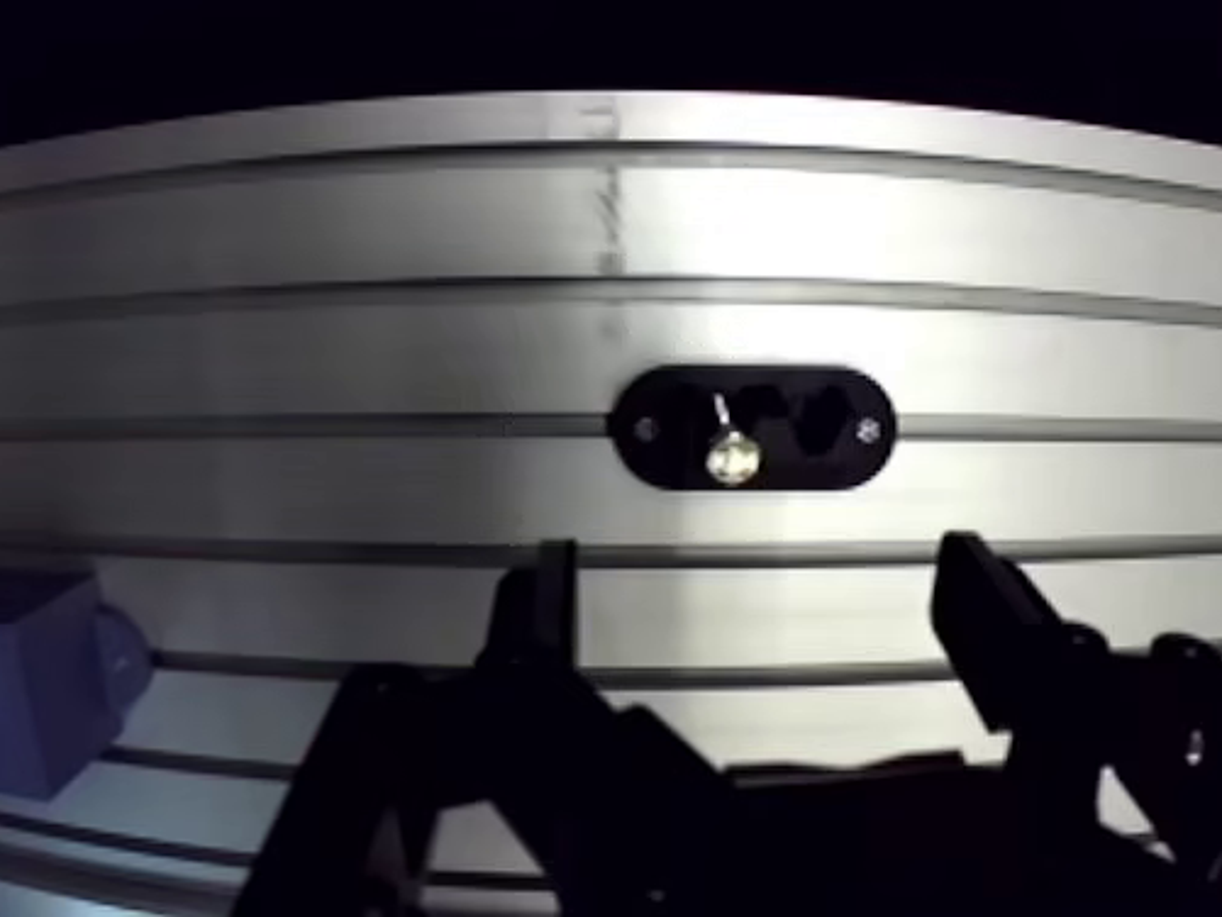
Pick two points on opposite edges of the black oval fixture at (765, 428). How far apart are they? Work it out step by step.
Physical size ≈ 10.7 cm
Endpoints: (606, 428), (898, 428)
Size in pixels = 898 - 606 = 292 px
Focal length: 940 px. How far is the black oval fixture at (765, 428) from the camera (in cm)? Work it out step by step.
Distance from the camera = focal length × physical size / size in pixels = 940 × 10.7 / 292 = 34.4 cm
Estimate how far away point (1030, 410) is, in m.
0.339
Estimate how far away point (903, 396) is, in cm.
33.9
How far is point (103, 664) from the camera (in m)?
0.355
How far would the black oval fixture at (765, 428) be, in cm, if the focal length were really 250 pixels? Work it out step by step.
Distance from the camera = focal length × physical size / size in pixels = 250 × 10.7 / 292 = 9.2 cm
